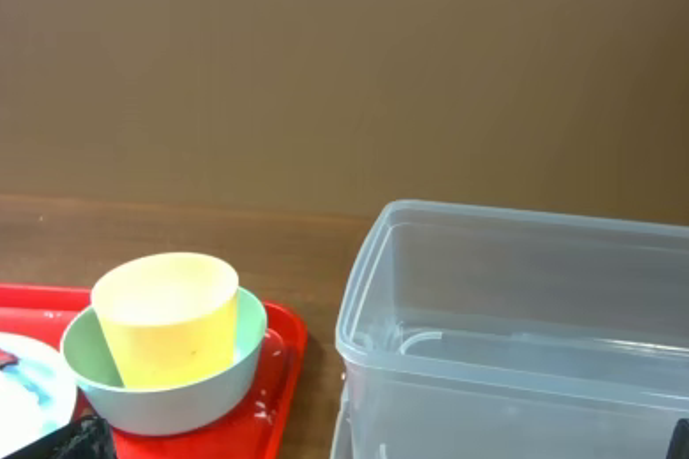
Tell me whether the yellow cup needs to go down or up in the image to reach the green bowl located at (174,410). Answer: Down.
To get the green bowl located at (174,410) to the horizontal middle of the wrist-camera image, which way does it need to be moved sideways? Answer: Right.
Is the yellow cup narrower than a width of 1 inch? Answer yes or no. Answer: No.
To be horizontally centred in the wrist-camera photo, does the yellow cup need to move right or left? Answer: Right.
